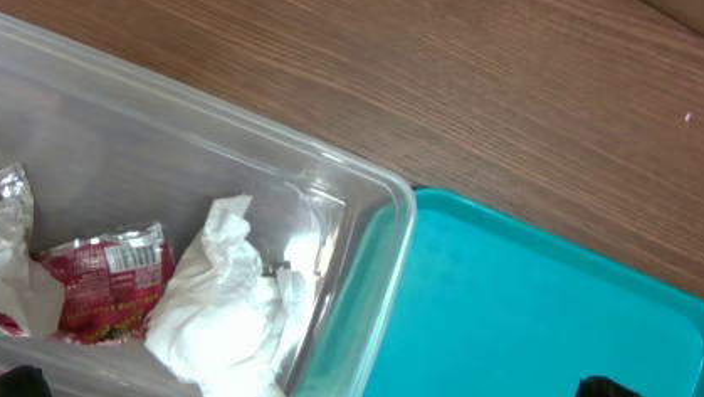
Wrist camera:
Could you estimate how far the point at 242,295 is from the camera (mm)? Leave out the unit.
317

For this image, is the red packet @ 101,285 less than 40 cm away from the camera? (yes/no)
yes

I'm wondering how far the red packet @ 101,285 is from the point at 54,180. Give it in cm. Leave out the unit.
7.3

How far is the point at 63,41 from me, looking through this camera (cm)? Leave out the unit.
24.8

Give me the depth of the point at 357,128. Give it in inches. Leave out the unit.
15.0

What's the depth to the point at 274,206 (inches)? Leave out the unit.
14.2

